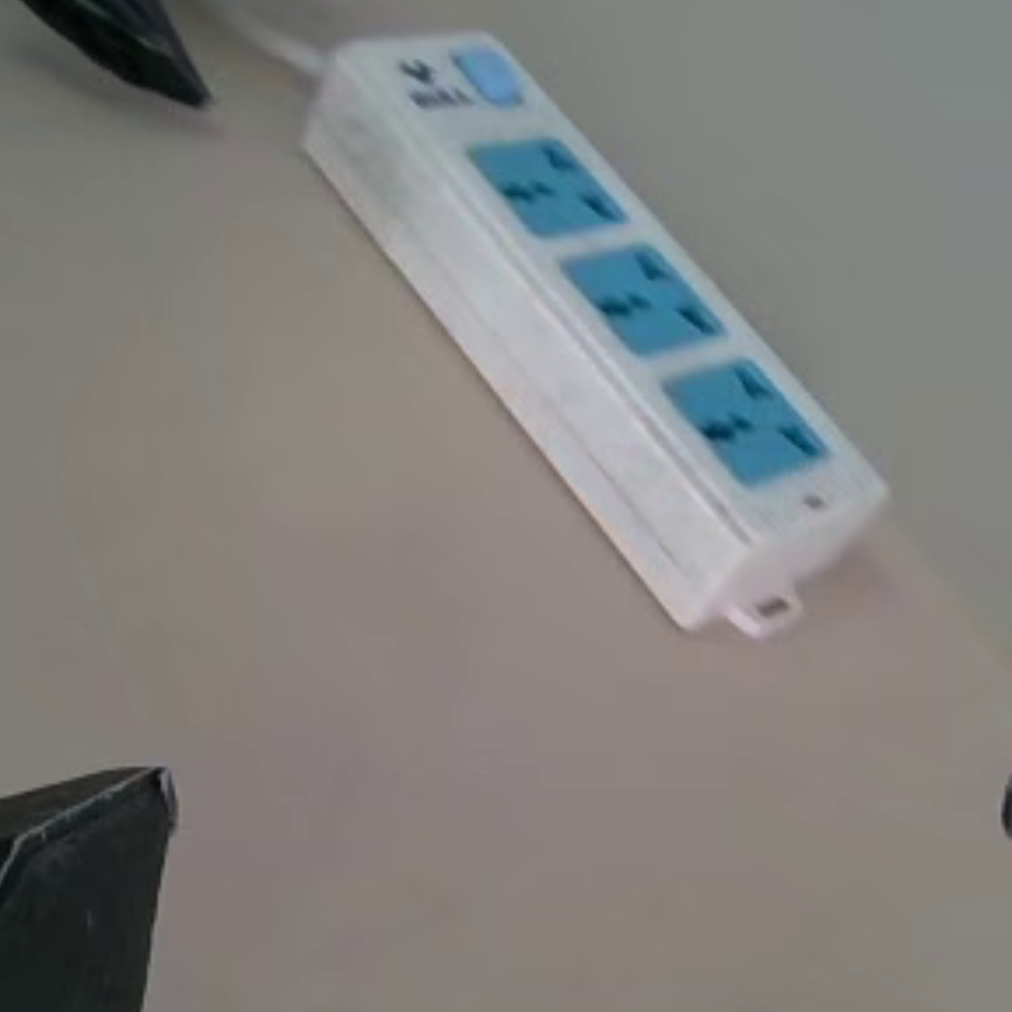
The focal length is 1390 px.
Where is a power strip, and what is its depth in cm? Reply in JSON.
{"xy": [719, 477], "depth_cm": 31.3}
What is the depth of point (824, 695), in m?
0.341
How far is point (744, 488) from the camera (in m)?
0.315
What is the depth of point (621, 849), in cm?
29.2
